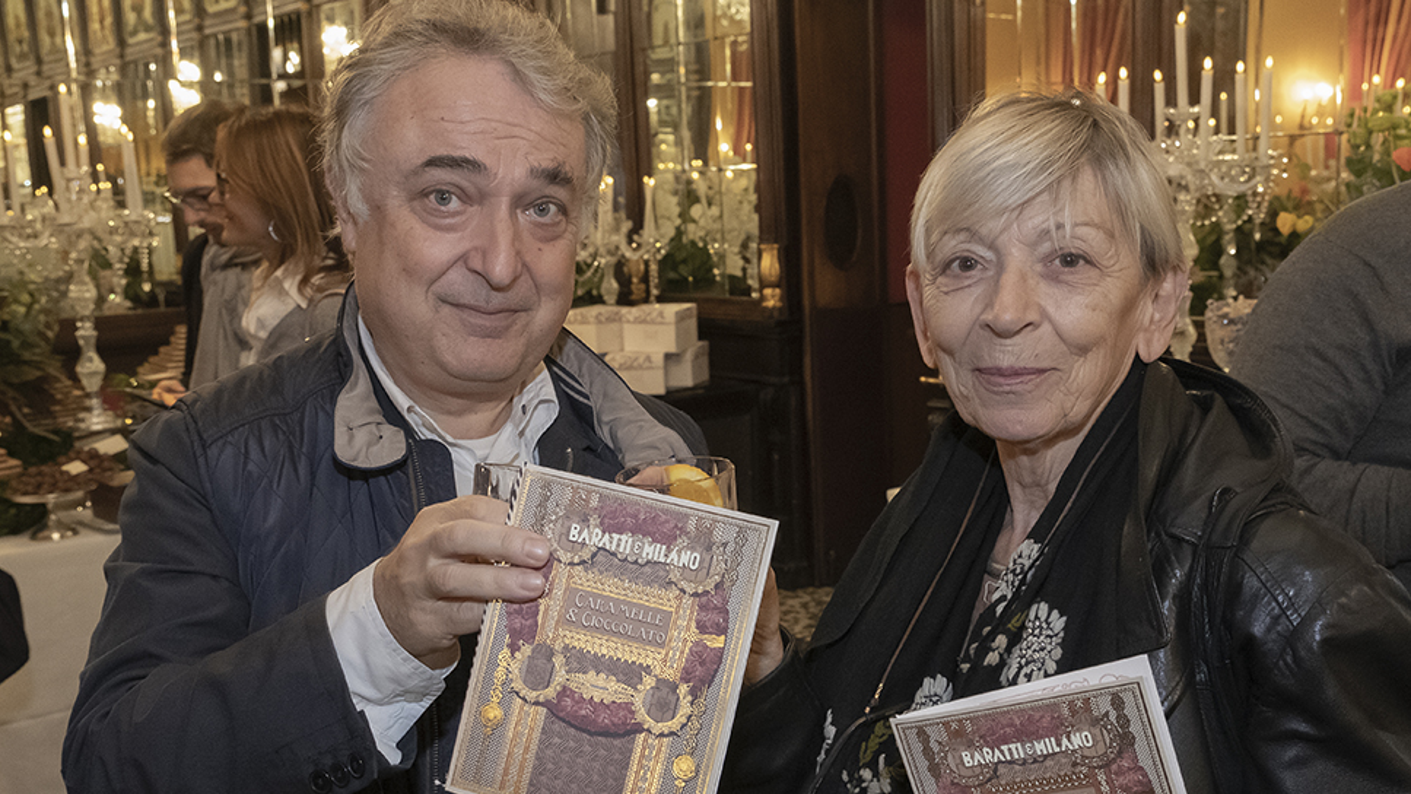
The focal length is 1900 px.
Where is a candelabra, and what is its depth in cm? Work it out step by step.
Pixel: (75, 253)
Endpoints: (66, 170), (104, 429)
Apparent span = √((104 − 66)² + (429 − 170)²) = 262 px
Real span ≈ 59.3 cm
Depth = focal length × real span ÷ apparent span = 1900 × 59.3 ÷ 262 = 430.0 cm
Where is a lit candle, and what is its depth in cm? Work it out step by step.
Pixel: (1267, 105)
Endpoints: (1262, 158), (1270, 57)
Apparent span = √((1270 − 1262)² + (158 − 57)²) = 101 px
Real span ≈ 19.9 cm
Depth = focal length × real span ÷ apparent span = 1900 × 19.9 ÷ 101 = 374.4 cm
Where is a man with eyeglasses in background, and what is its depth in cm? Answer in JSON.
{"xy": [219, 286], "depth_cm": 380.0}
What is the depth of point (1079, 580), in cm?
204.8
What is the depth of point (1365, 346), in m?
2.44
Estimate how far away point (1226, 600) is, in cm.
193.2
